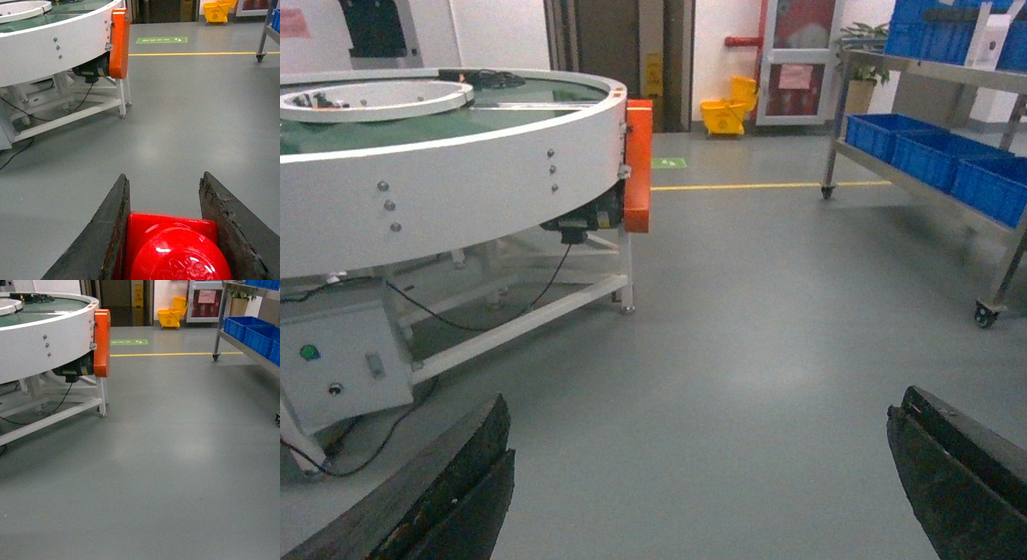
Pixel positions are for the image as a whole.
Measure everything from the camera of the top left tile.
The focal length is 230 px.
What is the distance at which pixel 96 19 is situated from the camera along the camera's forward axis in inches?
54.61

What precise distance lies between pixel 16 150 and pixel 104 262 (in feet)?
6.43

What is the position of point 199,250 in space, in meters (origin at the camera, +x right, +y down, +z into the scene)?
(0.018, 0.033, 0.070)

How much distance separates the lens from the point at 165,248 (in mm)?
69

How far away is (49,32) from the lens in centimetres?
120.5

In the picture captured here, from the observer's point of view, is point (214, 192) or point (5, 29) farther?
point (5, 29)

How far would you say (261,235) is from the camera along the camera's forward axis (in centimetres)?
6.5

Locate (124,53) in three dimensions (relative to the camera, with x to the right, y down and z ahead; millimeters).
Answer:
(-107, -592, 1602)

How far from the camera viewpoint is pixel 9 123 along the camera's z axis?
5.038 feet

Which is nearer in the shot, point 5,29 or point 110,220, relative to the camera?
point 110,220

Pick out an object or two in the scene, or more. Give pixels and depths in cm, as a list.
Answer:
- red block [171,248]: 6.9 cm

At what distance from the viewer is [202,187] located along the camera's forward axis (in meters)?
0.10

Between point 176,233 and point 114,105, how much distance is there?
1881 millimetres

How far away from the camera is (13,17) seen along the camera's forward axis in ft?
5.09

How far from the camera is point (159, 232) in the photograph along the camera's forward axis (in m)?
0.08

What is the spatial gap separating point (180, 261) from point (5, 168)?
1.84 meters

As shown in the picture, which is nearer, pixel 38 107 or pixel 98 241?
pixel 98 241

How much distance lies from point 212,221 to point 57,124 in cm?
177.5
